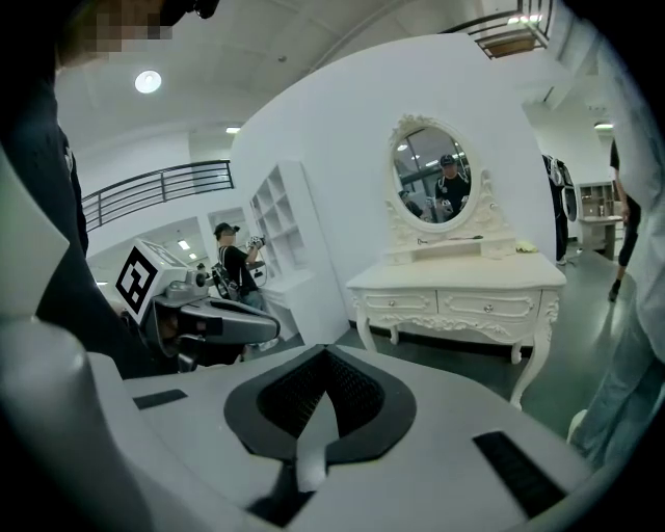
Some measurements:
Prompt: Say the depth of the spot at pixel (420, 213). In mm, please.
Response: roughly 783 mm

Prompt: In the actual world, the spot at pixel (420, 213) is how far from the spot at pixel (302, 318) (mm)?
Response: roughly 1128 mm

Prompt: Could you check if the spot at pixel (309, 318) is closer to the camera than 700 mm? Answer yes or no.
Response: no

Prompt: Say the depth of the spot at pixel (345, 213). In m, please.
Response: roughly 1.112 m

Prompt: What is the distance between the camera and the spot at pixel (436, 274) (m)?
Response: roughly 0.594 m

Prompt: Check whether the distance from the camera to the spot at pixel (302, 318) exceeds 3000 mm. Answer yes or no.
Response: no

